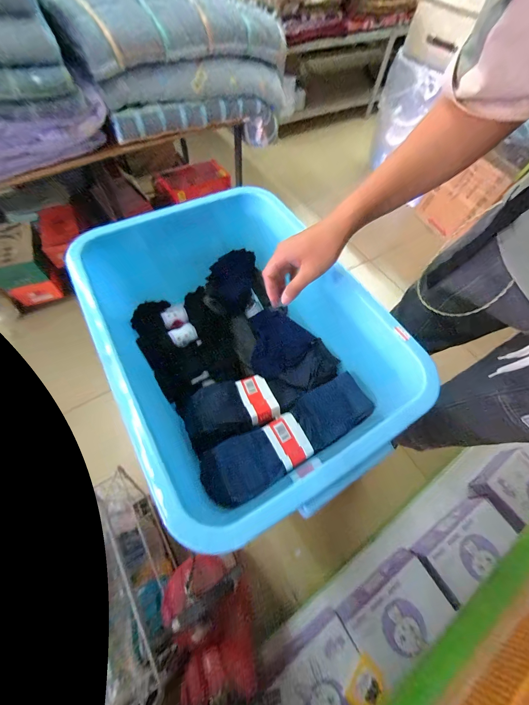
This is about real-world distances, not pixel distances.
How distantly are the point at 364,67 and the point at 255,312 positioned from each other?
2557mm

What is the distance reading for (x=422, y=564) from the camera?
67.0 cm

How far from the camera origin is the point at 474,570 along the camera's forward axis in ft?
2.158

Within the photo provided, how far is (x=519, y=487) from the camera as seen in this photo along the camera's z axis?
0.769 meters

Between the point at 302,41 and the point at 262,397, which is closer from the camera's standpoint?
the point at 262,397

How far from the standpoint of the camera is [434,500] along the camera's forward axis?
0.842 metres

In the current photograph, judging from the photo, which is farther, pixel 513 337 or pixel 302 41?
pixel 302 41

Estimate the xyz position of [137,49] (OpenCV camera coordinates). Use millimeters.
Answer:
(-356, -850, 746)

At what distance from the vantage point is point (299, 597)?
89.1 cm

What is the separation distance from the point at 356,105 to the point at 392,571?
2.882 metres

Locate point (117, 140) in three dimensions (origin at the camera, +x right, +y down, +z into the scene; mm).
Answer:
(-477, -687, 863)

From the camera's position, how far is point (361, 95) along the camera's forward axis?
2073mm

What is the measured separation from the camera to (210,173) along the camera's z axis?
1320 mm

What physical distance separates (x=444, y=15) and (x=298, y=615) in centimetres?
237.0

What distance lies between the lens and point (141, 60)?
2.489 feet

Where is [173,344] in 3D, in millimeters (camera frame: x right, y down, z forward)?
(-187, -17, 550)

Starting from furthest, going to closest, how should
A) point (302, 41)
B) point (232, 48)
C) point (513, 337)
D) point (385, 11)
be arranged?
1. point (385, 11)
2. point (302, 41)
3. point (232, 48)
4. point (513, 337)

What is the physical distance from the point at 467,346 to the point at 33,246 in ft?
4.907

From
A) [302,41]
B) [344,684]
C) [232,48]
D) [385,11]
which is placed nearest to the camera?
[344,684]

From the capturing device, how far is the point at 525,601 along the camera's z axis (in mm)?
427

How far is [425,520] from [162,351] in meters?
0.894

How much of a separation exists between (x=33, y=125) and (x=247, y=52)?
0.710 meters

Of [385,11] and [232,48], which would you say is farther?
[385,11]
